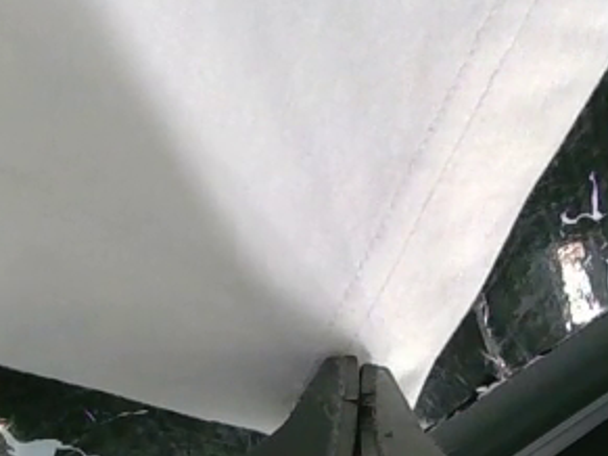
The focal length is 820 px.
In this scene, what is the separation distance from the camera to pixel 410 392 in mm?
161

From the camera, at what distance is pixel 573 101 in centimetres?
15.1

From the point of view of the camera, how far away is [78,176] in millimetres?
127

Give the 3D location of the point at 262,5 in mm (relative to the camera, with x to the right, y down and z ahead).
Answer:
(-6, -34, 129)

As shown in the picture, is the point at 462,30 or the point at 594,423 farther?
the point at 594,423

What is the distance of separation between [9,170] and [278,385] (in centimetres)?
6.2

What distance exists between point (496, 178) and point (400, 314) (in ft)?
0.10

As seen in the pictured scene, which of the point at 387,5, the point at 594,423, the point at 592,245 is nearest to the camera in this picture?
the point at 387,5

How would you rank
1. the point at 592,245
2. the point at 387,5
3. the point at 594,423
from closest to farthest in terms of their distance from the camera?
1. the point at 387,5
2. the point at 592,245
3. the point at 594,423

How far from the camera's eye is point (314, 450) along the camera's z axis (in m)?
0.10

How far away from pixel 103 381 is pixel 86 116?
1.77 inches

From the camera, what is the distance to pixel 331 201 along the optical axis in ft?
0.47

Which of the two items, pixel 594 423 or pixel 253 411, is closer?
pixel 253 411

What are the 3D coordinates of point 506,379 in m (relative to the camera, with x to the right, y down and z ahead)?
(0.043, 0.032, 0.169)

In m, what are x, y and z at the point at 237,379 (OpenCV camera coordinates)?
(-0.012, 0.028, 0.149)

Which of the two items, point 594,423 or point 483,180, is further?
point 594,423

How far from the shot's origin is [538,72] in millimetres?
146

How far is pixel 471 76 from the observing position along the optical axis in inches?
5.62

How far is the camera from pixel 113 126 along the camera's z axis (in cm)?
12.7

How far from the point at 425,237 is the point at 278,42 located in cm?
4.5

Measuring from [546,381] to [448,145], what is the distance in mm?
68

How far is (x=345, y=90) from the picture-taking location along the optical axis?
0.14m
